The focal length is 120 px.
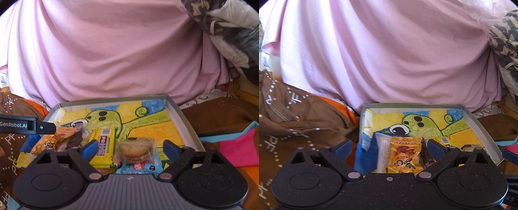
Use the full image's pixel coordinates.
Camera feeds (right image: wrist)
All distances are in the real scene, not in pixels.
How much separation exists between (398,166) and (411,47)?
299mm

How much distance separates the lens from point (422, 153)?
0.693 feet

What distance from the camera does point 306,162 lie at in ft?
0.20

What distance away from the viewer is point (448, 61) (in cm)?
32.1

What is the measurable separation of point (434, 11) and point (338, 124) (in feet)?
1.34

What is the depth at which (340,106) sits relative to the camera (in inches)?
10.42

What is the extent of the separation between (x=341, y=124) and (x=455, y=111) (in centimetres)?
35.8

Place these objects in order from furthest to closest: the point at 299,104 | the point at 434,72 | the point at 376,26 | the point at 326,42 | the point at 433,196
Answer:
1. the point at 434,72
2. the point at 376,26
3. the point at 326,42
4. the point at 299,104
5. the point at 433,196

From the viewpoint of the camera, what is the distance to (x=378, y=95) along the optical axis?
1.056 feet

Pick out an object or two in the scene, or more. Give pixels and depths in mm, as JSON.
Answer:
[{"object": "pink cloth", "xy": [396, 56], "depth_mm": 312}, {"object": "gold snack packet", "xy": [404, 155], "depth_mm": 202}, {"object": "shallow grey box", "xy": [479, 125], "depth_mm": 302}]

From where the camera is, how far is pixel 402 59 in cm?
31.6

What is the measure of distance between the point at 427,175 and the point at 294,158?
0.10m

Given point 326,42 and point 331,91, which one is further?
point 331,91

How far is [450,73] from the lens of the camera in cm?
33.0

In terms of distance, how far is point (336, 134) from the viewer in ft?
0.64

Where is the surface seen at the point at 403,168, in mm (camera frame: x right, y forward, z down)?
(22, 179, 92)

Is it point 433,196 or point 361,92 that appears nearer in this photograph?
point 433,196

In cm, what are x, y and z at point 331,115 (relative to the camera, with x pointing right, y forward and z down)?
(-11.8, 22.6, 0.9)
